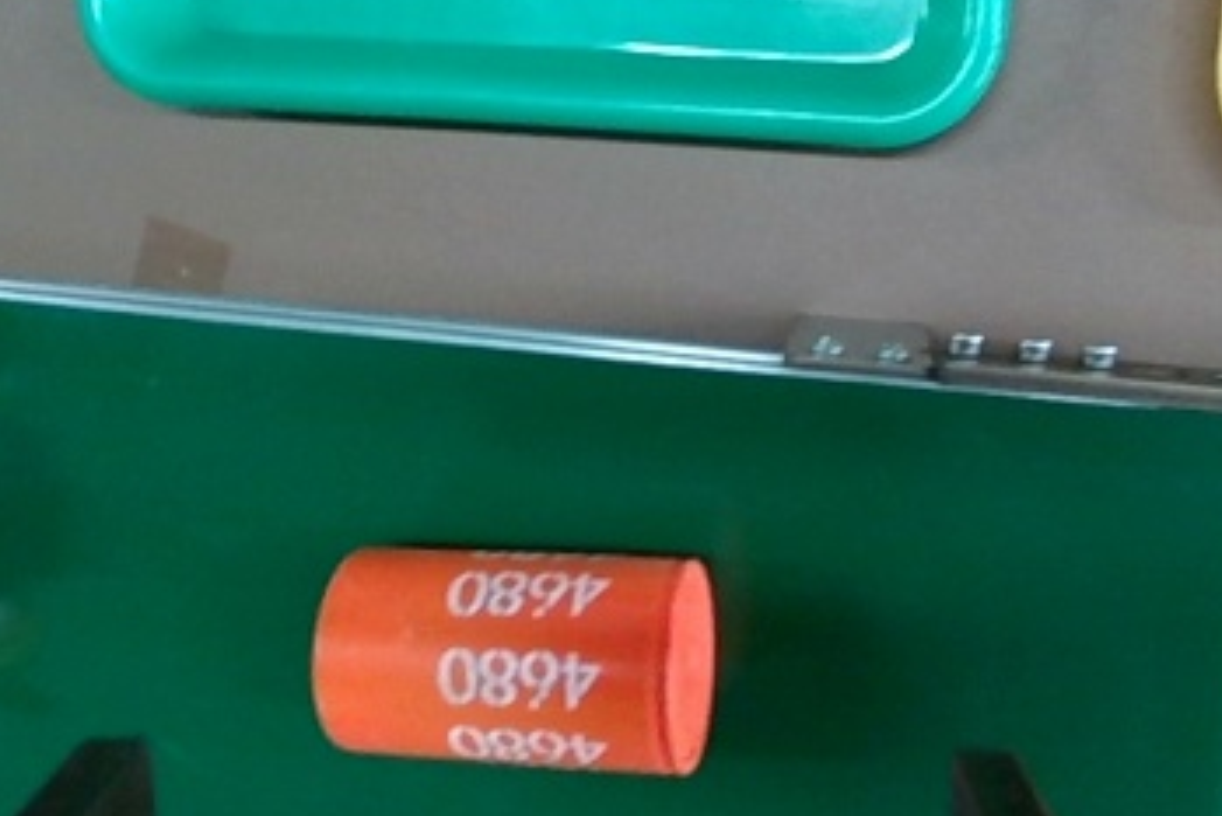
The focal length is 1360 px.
[request] open gripper how much for the cylinder at [530, 660]?
[reply] 0.04 metres
[request] What is the longest measurement of the cylinder at [530, 660]?
[reply] 0.09 metres
[request] From where this photo was taken, how far away is the cylinder at [530, 660]?
[reply] 0.28 metres
